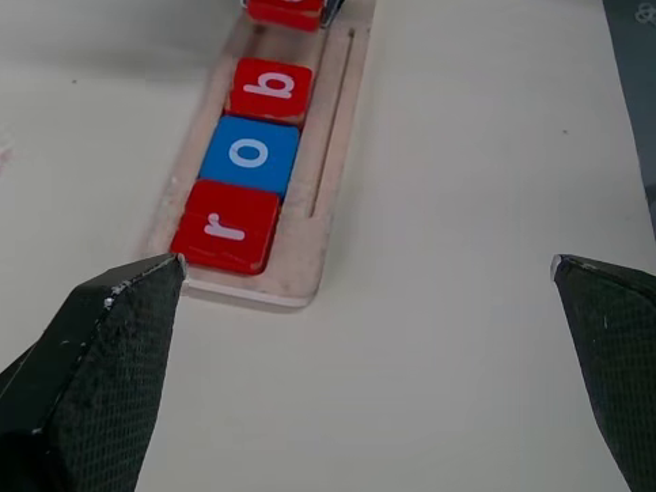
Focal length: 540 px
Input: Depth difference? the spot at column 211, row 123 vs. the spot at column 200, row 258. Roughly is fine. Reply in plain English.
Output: 3 cm farther.
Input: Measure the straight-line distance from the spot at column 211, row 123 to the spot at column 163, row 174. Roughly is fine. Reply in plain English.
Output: It comes to 3 cm.
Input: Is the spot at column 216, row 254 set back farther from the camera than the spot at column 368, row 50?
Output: No.
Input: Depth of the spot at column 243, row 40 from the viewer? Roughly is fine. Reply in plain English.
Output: 23 cm, roughly.
